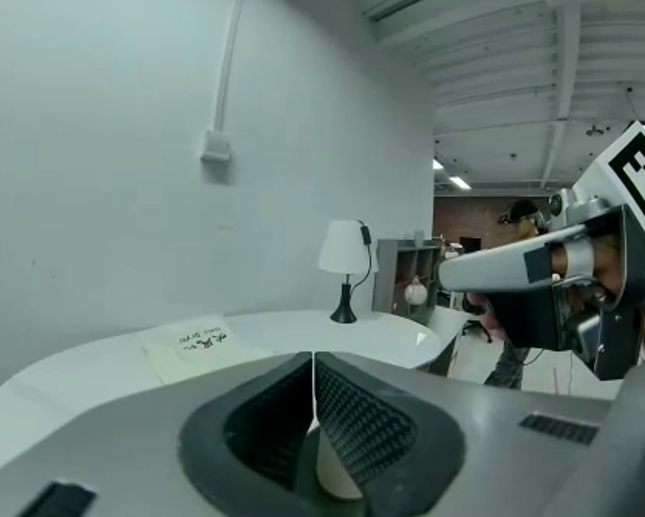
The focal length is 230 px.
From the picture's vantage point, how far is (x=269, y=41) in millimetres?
710

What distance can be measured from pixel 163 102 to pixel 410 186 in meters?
1.61

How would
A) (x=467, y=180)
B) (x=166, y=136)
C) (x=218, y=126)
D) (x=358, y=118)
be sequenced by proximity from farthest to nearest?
(x=467, y=180) > (x=358, y=118) > (x=218, y=126) > (x=166, y=136)

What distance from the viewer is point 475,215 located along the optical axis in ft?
14.90

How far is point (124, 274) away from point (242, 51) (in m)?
0.87

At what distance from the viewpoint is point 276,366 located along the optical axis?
0.327 ft

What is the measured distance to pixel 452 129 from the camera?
2.78m

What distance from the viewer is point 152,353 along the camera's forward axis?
440 mm

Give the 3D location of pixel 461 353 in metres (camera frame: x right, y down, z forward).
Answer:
(1.586, 1.102, 2.375)

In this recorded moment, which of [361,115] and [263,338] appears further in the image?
[361,115]

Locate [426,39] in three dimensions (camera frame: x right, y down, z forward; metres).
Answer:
(0.845, -1.703, 1.304)

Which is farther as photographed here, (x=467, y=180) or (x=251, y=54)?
(x=467, y=180)

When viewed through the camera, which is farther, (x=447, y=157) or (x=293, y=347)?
(x=447, y=157)

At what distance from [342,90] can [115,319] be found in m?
1.37

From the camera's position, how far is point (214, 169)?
26.65 inches

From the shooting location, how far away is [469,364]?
2.13 metres

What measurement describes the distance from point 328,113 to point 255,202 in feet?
1.93

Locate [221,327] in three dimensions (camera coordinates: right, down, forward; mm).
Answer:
(-257, 181, 561)

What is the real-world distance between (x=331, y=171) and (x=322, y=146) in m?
0.12

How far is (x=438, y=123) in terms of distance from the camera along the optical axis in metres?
2.68

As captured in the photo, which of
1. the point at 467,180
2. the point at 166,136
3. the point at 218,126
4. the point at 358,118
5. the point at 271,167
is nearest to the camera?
the point at 166,136

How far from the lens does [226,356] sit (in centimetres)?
46.9

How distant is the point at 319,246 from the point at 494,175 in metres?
5.29
